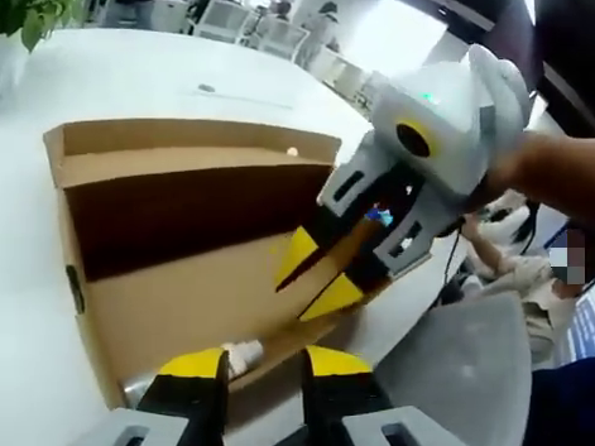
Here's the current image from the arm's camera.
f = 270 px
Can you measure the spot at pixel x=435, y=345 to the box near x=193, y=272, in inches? approximately 12.3in
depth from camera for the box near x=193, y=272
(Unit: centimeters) approximately 23.3cm
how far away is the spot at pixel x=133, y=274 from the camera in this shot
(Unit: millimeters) approximately 198mm
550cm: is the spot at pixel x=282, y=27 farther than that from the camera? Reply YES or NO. NO
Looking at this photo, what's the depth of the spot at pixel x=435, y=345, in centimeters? approximately 29.3cm
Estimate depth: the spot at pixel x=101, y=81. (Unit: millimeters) approximately 360mm
